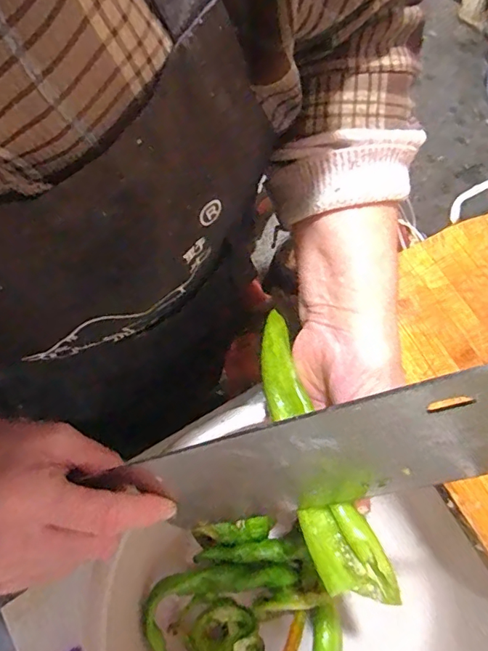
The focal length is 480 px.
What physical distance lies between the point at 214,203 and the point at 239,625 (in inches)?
14.50

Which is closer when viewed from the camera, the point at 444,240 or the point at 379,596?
the point at 379,596

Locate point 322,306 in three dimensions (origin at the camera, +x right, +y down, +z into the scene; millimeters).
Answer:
(47, -11, 291)

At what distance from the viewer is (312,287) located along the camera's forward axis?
11.68 inches

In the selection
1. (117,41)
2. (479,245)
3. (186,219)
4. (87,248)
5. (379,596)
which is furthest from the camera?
(479,245)

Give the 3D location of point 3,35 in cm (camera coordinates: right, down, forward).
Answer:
(-6.4, -7.7, 12.9)

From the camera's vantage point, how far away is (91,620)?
35.5cm

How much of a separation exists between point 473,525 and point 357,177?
245 millimetres

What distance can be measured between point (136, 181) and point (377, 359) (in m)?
0.158

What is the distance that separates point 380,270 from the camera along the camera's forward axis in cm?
28.1

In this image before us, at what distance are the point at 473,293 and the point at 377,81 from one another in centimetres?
19.7

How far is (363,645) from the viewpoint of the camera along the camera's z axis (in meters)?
0.424

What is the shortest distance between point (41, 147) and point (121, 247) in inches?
2.27

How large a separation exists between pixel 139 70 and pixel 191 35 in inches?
1.03

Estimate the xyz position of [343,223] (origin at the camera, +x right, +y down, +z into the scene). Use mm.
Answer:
(57, -59, 279)

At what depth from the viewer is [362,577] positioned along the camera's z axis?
26.1cm

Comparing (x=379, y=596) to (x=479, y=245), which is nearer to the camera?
(x=379, y=596)

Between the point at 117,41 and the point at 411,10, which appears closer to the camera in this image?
the point at 117,41

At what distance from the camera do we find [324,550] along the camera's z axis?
265 millimetres

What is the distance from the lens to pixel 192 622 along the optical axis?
42.8 cm

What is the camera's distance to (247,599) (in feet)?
1.447

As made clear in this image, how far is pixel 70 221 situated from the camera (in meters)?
0.185

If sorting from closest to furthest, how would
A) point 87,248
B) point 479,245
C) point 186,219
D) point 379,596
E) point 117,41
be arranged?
point 117,41, point 87,248, point 186,219, point 379,596, point 479,245
